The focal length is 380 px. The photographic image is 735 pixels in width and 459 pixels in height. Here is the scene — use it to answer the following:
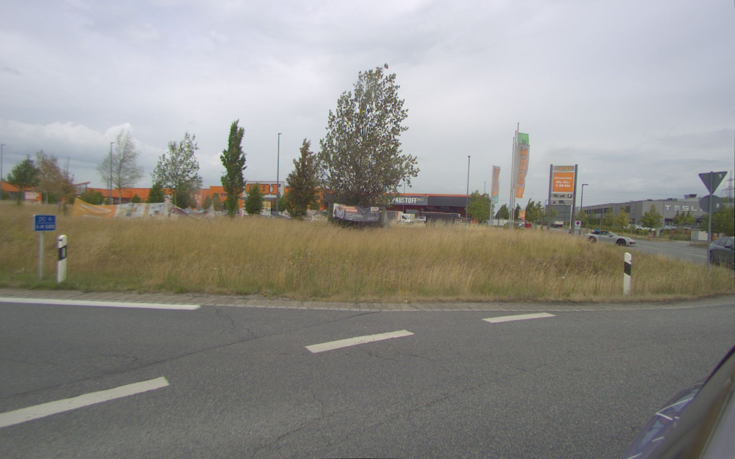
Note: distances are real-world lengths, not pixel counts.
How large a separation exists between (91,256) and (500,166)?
176ft

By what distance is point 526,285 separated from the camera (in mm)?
8266

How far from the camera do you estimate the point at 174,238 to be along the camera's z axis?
44.5 ft

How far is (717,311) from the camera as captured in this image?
7.10 meters

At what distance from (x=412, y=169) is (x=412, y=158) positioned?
27.4 inches

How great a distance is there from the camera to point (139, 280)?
775cm

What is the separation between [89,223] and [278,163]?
2293 cm

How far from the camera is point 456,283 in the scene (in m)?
8.40

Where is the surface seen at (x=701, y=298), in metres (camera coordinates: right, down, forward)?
(7.48, 1.56, 8.40)

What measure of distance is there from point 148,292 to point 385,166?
1764 centimetres

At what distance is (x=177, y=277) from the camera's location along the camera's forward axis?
27.2ft

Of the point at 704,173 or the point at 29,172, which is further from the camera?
the point at 29,172

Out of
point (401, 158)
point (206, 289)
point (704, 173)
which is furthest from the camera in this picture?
point (401, 158)

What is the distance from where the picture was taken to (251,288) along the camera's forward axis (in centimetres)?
756

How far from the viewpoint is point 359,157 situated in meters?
26.2

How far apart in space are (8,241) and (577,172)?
40039 mm

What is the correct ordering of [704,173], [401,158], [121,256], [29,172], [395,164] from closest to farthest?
[121,256] < [704,173] < [401,158] < [395,164] < [29,172]

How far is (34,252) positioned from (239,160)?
48.0ft

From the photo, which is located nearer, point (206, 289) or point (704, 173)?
point (206, 289)

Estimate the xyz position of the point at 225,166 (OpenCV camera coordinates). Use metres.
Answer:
(-8.90, -3.66, 24.72)

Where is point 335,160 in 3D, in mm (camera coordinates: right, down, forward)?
(-1676, -3857, 23692)

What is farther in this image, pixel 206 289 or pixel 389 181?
pixel 389 181

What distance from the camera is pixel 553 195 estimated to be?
120ft
